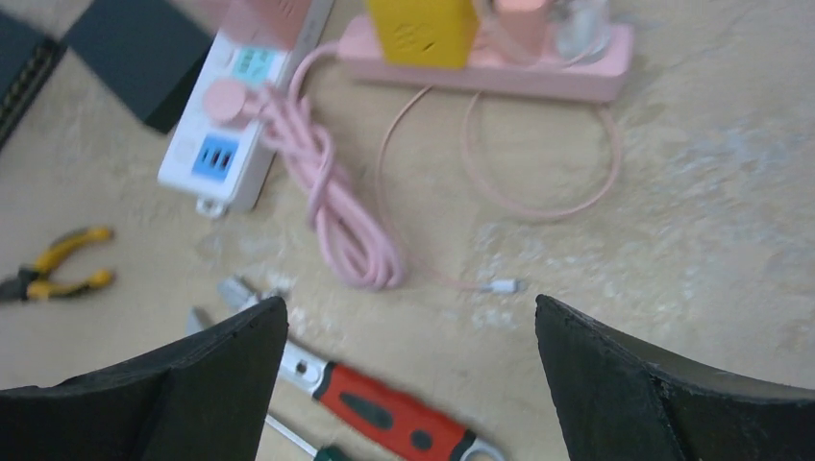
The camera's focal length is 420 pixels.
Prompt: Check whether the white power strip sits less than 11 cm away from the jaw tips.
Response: no

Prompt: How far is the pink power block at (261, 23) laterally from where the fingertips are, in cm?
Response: I'd say 10.8 cm left.

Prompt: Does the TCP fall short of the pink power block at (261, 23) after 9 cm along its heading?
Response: yes

